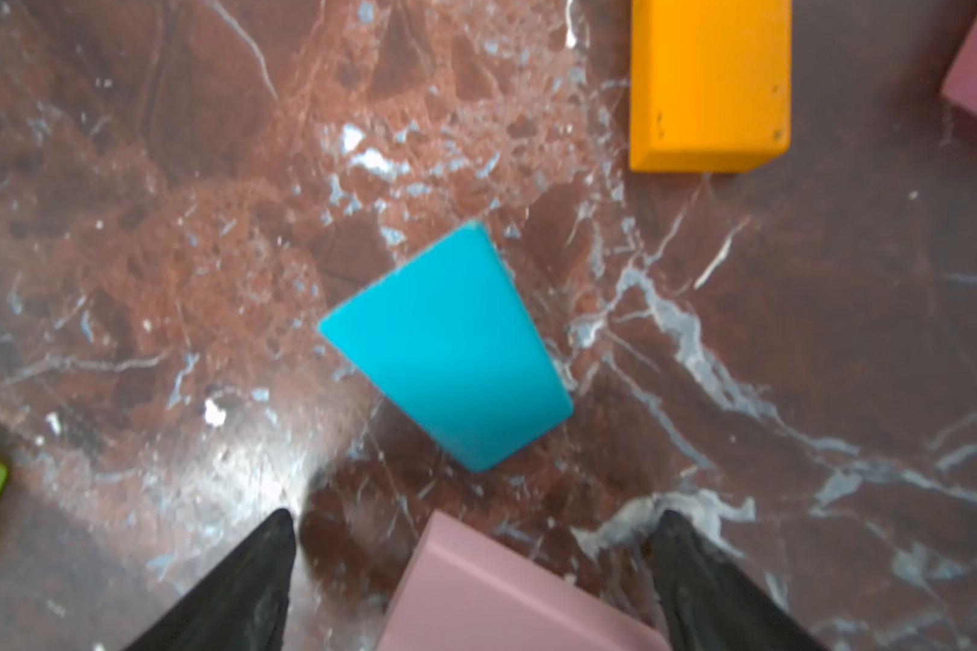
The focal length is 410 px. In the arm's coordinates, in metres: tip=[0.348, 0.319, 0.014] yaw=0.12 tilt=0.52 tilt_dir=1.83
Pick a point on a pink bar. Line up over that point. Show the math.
Pink bar: pixel (477, 601)
Going straight down, the gripper lands at: (464, 529)
Offset right in the image ~ 0.003 m
Offset up in the image ~ -0.009 m
Image right, in the arm's axes = (cos(yaw), sin(yaw)) = (cos(0.12), sin(0.12)) = (0.993, 0.120)
Image up, in the arm's axes = (-sin(yaw), cos(yaw)) = (-0.120, 0.993)
Move = offset right * image right + offset up * image up = 0.003 * (0.993, 0.120) + (-0.009) * (-0.120, 0.993) = (0.004, -0.009) m
Goal = tip + move = (0.348, 0.319) + (0.004, -0.009) = (0.352, 0.310) m
Distance to move = sqrt(0.004**2 + (-0.009)**2) = 0.010 m
Lined up to begin with (within 0.02 m)? 0.010 < 0.02, so yes
